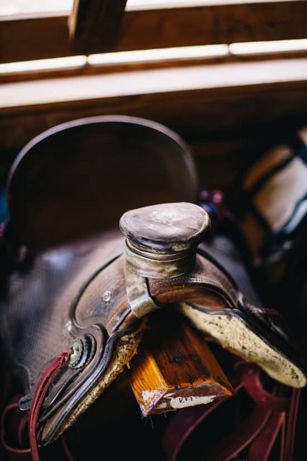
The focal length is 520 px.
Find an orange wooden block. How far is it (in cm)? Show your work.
Position in the image: (175, 367)
Endpoints: (149, 319), (195, 404)
Size in pixels = sqrt((195 - 149)^2 + (404 - 319)^2) = 97 px
Actual size ≈ 10.6 cm
Depth = focal length * actual size / size in pixels = 520 * 10.6 / 97 = 56.8 cm
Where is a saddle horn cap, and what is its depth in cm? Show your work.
Position in the image: (163, 238)
Endpoints: (126, 257), (207, 216)
Size in pixels = sqrt((207 - 126)^2 + (257 - 216)^2) = 91 px
Actual size ≈ 9.6 cm
Depth = focal length * actual size / size in pixels = 520 * 9.6 / 91 = 54.9 cm
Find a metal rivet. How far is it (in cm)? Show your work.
Position in the image: (76, 352)
Endpoints: (71, 366), (80, 339)
Size in pixels = sqrt((80 - 71)^2 + (366 - 339)^2) = 28 px
Actual size ≈ 3.2 cm
Depth = focal length * actual size / size in pixels = 520 * 3.2 / 28 = 59.4 cm
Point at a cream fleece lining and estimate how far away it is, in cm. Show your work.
Position in the image: (109, 375)
Endpoints: (56, 439), (146, 323)
Size in pixels = sqrt((146 - 56)^2 + (439 - 323)^2) = 147 px
Actual size ≈ 16.2 cm
Depth = focal length * actual size / size in pixels = 520 * 16.2 / 147 = 57.3 cm
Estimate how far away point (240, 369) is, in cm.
70.6
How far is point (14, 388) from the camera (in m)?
0.739
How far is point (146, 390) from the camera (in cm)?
56.2
